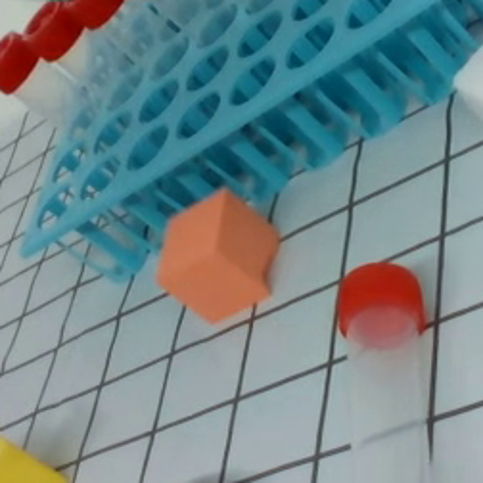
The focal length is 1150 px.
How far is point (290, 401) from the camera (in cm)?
41.4
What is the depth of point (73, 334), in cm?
55.8
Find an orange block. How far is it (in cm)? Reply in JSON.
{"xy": [221, 246], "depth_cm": 44.7}
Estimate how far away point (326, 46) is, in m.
0.447
